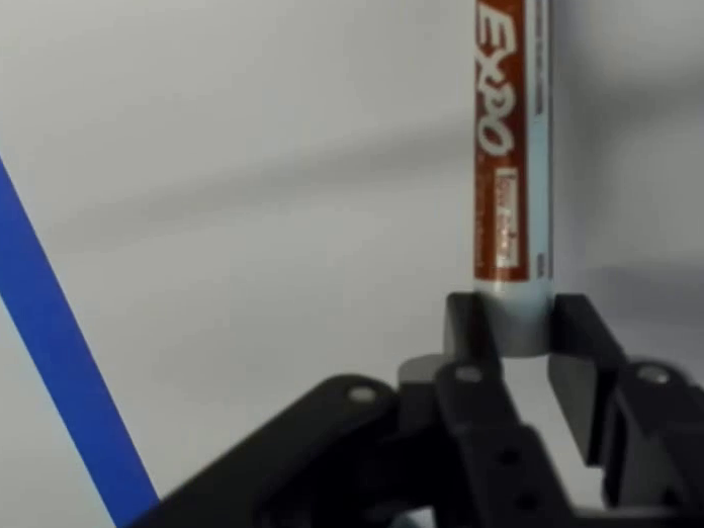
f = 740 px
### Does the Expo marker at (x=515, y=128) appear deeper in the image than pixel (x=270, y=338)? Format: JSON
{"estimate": false}

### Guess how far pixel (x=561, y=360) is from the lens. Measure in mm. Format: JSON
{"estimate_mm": 157}

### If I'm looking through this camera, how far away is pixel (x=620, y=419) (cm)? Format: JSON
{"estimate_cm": 12.1}

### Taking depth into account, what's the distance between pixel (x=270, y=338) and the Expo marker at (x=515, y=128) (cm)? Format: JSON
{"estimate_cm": 11.0}

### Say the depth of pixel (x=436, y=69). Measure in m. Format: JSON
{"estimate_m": 0.188}

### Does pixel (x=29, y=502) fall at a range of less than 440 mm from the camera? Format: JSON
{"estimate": true}

